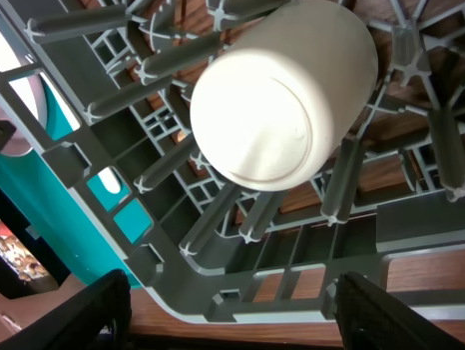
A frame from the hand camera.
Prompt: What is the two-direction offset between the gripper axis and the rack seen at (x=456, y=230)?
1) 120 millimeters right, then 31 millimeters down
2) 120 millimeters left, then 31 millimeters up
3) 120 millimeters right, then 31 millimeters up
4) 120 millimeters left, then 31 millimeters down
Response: 1)

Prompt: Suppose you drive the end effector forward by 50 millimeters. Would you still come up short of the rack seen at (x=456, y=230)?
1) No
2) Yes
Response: 2)

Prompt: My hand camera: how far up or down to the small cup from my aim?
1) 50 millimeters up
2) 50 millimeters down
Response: 1)

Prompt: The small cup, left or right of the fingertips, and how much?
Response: 16 millimeters right.

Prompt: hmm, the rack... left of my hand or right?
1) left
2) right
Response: 2)

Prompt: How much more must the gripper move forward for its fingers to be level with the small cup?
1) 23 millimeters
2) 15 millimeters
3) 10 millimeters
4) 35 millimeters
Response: 4)

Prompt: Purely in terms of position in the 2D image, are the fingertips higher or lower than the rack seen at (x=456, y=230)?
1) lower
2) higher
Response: 1)

